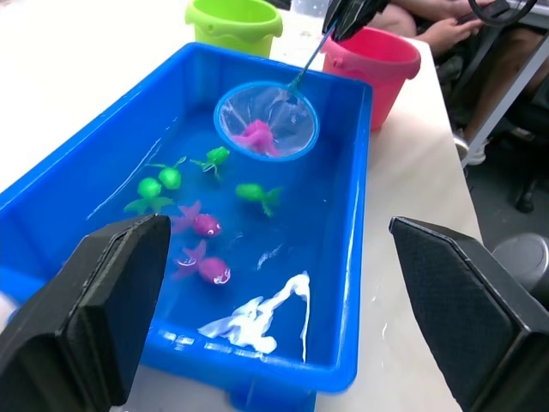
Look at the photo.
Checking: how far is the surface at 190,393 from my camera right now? 18.4 cm.
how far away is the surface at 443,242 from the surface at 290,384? Somewhere around 8.6 cm.
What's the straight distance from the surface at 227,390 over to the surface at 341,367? Roughly 7.8 cm.
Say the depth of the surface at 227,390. Its depth is about 18.1 cm.
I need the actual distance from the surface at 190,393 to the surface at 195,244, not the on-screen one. ~9.7 cm
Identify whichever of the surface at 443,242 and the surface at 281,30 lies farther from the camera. The surface at 281,30 is further.
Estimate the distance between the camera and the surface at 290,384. Roughly 12.9 cm.
